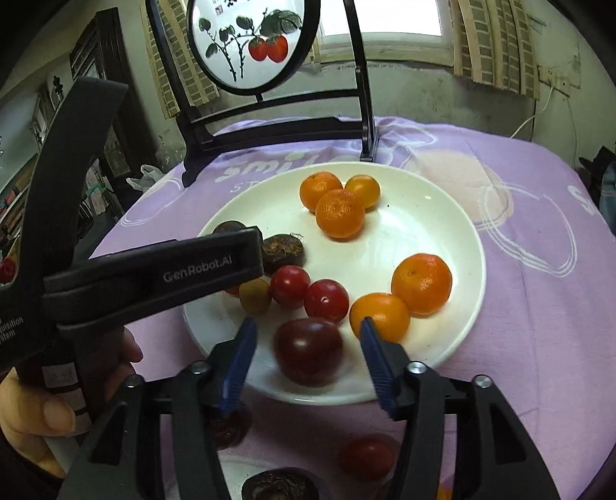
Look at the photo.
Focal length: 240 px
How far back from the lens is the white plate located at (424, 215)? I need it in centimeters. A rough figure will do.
It's roughly 21 centimeters from the lens.

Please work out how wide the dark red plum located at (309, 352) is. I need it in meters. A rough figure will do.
About 0.04 meters, judging by the image.

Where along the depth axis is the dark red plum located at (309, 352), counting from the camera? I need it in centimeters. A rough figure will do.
Maybe 12 centimeters.

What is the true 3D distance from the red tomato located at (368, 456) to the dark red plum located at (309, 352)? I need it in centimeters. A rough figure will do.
My estimate is 7 centimeters.

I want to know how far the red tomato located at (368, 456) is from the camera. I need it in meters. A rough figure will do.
Depth: 0.09 meters.

